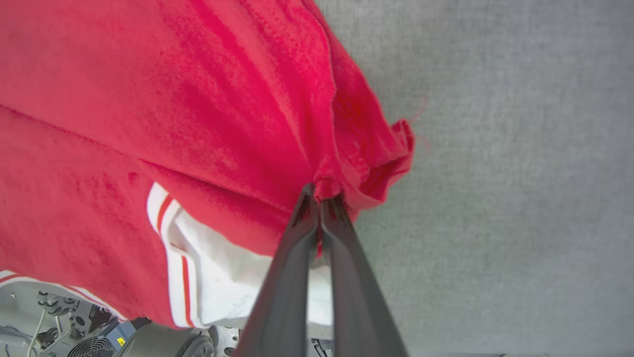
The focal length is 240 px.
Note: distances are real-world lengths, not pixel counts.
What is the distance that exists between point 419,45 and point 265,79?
0.221 ft

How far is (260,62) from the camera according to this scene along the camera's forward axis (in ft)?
0.34

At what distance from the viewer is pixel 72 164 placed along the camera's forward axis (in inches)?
5.38

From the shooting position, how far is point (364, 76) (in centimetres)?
10.6

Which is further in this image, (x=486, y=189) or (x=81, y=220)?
(x=81, y=220)

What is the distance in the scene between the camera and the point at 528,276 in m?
0.13

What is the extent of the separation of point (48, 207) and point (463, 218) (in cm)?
24.8

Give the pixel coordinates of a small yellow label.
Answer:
(121, 341)

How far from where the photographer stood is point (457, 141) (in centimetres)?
10.9

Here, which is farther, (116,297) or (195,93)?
(116,297)

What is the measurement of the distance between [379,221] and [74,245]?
197mm

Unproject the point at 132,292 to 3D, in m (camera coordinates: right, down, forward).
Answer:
(-0.122, 0.078, 0.157)

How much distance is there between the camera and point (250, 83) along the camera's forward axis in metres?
0.11

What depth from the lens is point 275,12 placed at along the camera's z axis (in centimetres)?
9.9

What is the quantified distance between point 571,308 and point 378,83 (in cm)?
16.8

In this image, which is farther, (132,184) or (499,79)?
(132,184)

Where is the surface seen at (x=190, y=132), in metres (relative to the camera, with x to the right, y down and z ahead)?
(-0.062, -0.022, 0.119)

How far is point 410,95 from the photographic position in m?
0.11

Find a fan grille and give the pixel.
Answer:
(91,347)
